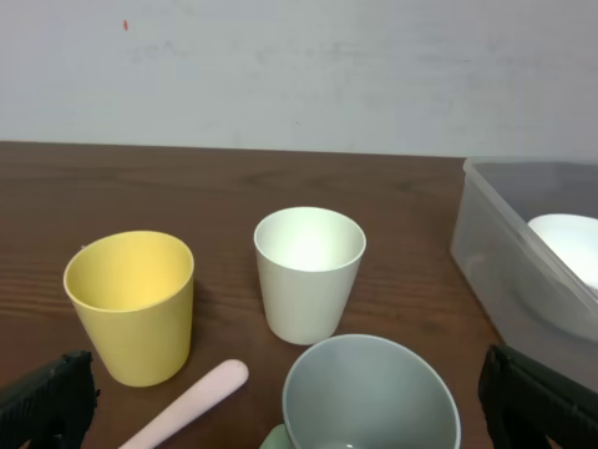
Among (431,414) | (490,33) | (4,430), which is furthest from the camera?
(490,33)

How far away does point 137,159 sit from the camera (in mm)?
557

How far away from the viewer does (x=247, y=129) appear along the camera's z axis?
580mm

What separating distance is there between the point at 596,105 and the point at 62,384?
2.296 ft

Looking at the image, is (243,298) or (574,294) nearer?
(574,294)

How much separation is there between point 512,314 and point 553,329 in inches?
1.78

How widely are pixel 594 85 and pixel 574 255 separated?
31.2 centimetres

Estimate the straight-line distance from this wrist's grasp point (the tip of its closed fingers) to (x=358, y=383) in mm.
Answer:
138

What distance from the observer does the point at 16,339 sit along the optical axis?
0.951 feet

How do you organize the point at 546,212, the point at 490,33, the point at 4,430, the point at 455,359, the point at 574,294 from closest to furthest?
the point at 4,430, the point at 574,294, the point at 455,359, the point at 546,212, the point at 490,33

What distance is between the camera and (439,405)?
0.183m

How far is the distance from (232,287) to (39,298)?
161mm

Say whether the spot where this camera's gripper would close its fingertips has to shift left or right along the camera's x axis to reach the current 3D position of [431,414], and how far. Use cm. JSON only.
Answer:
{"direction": "right", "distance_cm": 6.6}

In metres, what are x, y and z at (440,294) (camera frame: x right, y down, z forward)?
(0.125, 0.062, 0.364)

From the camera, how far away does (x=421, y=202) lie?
1.638ft

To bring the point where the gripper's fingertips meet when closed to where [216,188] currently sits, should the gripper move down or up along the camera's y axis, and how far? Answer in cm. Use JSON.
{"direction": "up", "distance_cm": 7.8}

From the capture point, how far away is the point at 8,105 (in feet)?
1.801

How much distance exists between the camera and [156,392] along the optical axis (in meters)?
0.265

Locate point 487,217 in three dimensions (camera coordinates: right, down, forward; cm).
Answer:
(14.9, -0.5, 32.7)

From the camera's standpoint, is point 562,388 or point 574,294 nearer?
point 562,388

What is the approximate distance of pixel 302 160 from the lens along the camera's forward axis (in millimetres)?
582

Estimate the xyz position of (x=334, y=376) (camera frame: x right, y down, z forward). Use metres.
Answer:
(0.018, 0.080, 0.213)

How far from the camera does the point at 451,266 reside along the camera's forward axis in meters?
0.400

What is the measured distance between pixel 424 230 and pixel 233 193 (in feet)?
0.736

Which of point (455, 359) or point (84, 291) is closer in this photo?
point (84, 291)

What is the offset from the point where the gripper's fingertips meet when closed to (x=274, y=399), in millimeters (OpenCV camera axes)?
(-11, 82, 173)

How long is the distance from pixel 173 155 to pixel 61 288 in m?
0.280
